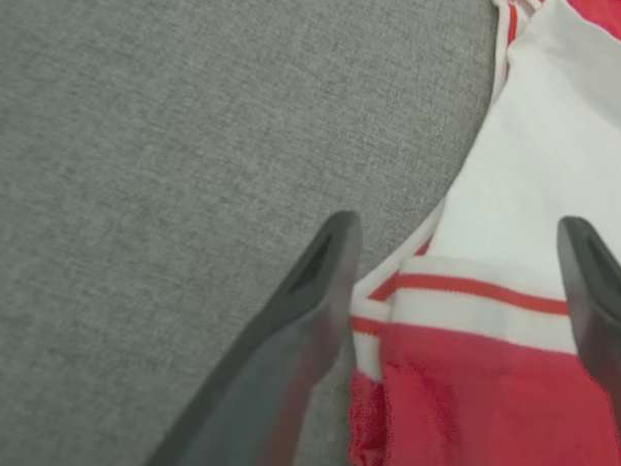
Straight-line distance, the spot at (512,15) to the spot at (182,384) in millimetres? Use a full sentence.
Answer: The vector from the spot at (512,15) to the spot at (182,384) has a length of 158 mm.
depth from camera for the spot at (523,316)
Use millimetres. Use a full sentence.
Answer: The z-distance from the camera to the spot at (523,316) is 115 mm.
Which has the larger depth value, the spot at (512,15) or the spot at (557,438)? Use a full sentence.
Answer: Ranking the spot at (512,15) and the spot at (557,438) by depth, the farther comes out as the spot at (512,15).
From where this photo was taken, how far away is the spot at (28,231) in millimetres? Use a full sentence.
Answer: Measured from the camera, the spot at (28,231) is 119 mm away.
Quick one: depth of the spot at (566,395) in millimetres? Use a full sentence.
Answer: The distance from the camera to the spot at (566,395) is 114 mm.
